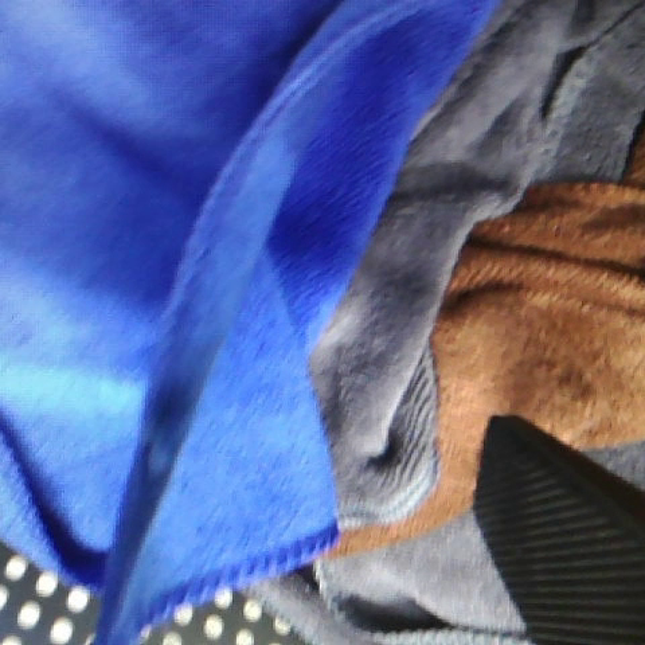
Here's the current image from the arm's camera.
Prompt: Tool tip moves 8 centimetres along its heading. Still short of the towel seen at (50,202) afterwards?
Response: no

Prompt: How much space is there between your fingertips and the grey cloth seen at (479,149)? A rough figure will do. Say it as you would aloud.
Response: nine centimetres

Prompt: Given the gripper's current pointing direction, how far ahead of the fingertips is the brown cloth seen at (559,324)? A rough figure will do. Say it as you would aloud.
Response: four centimetres

